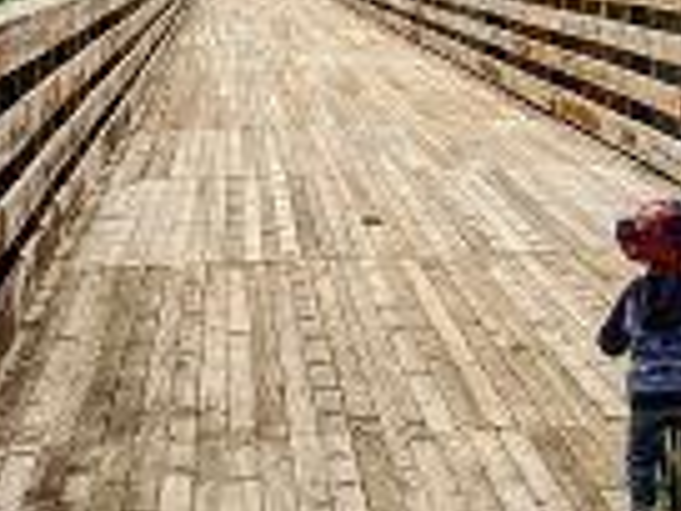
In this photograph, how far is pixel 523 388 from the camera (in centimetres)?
795

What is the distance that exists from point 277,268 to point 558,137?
6580 mm

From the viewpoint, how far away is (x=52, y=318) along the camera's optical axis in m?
9.62

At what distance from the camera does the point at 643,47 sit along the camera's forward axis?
15095 millimetres

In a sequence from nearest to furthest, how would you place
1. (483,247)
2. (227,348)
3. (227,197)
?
(227,348) → (483,247) → (227,197)

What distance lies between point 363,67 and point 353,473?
1968cm

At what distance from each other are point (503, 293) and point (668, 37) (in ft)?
14.8

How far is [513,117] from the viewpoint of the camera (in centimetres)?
1903

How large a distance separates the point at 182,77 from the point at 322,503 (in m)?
19.0

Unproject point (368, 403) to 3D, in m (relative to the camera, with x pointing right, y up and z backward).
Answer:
(0.09, -0.46, -7.70)

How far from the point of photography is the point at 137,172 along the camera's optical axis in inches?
615

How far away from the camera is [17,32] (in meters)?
10.1

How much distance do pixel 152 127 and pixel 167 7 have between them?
16.6 metres

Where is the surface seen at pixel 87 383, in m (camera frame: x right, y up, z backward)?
(-0.82, -0.42, -8.15)

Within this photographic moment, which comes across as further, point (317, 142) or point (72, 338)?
point (317, 142)

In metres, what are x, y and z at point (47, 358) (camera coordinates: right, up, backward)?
(-1.01, -0.36, -8.67)

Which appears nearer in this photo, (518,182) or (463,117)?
(518,182)

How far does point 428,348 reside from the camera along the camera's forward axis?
879 cm

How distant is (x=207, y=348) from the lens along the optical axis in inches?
350

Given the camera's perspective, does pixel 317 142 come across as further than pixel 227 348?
Yes

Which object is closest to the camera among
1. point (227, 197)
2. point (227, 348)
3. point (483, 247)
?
point (227, 348)

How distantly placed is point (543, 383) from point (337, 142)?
9408 mm

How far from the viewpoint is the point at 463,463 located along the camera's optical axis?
6769mm
